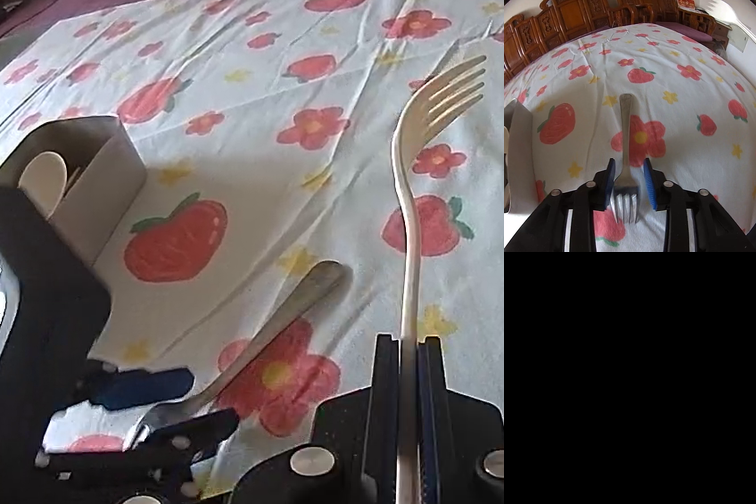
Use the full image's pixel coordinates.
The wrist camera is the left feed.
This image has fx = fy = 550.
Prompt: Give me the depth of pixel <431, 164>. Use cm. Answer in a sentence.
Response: Relative to the camera, pixel <431, 164> sits at a depth of 34.7 cm.

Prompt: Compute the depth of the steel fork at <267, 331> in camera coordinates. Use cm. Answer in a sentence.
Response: Looking through the camera, the steel fork at <267, 331> is about 30.2 cm away.

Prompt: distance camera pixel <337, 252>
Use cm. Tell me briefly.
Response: The scene depth at pixel <337, 252> is 32.4 cm.

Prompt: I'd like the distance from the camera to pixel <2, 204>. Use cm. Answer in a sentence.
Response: Seen from the camera, pixel <2, 204> lies at a depth of 16.9 cm.

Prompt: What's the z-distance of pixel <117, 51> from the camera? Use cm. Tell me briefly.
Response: Pixel <117, 51> is at a depth of 68.8 cm.

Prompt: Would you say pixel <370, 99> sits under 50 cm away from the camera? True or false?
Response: true

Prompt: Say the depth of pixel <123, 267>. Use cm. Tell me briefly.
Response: From the lens, pixel <123, 267> is about 38.2 cm away.

